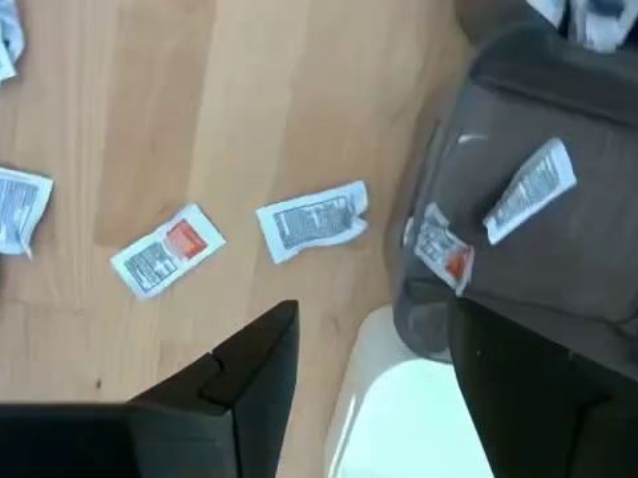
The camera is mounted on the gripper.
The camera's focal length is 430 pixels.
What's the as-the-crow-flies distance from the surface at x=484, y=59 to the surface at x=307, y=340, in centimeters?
19.4 centimeters
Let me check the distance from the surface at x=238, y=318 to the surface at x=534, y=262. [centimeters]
Somewhere around 18.6 centimeters.
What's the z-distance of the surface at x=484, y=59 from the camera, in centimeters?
Depth: 22.7 centimeters.
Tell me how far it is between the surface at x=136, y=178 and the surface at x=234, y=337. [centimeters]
Approximately 18.9 centimeters.
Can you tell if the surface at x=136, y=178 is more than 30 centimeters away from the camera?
no
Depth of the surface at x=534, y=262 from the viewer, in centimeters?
Close to 26.0 centimeters.
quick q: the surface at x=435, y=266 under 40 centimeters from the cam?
yes
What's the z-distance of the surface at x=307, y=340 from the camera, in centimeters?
It's 27.5 centimeters away.
